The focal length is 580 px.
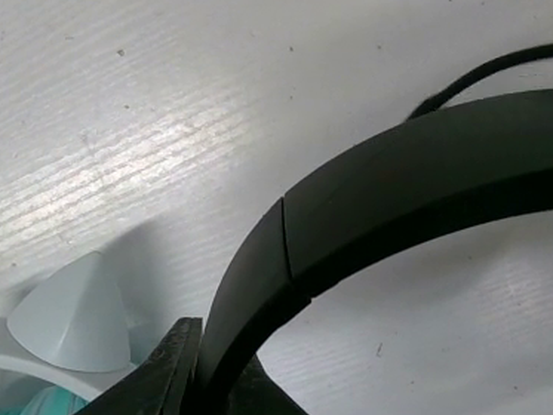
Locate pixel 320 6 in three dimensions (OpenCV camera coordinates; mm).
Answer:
(18, -83, 253)

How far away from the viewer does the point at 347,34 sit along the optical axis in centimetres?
25.5

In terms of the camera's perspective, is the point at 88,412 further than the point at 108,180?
No

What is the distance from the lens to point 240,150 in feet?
0.86

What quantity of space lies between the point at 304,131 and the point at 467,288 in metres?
0.10

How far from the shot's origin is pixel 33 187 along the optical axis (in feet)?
0.86

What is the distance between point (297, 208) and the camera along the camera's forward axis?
0.09m

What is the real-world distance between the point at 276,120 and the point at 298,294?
0.19 meters

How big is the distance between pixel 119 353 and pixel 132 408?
0.507ft

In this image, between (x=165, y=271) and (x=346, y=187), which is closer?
(x=346, y=187)

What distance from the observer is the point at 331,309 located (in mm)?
273

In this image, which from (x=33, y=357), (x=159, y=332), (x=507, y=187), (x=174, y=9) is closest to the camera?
(x=507, y=187)

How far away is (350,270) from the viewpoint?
0.257 ft

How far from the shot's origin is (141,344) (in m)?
0.28

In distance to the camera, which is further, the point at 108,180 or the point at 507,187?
the point at 108,180

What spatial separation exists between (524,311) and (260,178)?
0.449 feet

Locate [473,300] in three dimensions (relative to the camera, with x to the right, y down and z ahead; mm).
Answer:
(91, 43, 273)

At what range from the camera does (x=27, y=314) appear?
0.722ft

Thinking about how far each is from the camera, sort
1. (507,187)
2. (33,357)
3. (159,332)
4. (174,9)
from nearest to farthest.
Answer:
(507,187) → (33,357) → (174,9) → (159,332)

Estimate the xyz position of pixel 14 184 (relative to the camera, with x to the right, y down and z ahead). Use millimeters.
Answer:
(-121, -11, 263)

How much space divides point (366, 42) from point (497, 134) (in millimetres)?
183

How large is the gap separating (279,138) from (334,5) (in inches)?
2.30

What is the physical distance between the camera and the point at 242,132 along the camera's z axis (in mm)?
260
